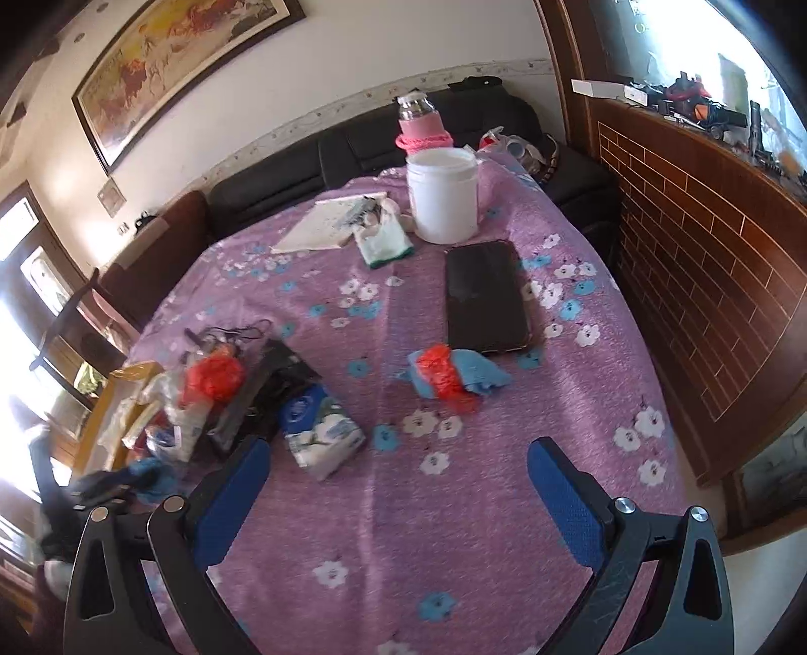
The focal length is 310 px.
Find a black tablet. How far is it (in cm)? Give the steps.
Pixel: (484, 297)
Endpoints: (445, 302), (522, 294)
Span in pixels = √((522 - 445)² + (302 - 294)²) = 77 px
Physical span ≈ 7.5 cm
Distance from the camera = focal length · physical span / span in pixels = 310 · 7.5 / 77 = 30.2 cm
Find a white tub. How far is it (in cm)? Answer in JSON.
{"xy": [444, 196], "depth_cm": 31.8}
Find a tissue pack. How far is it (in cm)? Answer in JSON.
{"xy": [322, 433], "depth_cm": 22.6}
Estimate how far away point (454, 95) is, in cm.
106.9
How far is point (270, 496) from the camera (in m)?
0.23
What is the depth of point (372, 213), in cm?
47.6
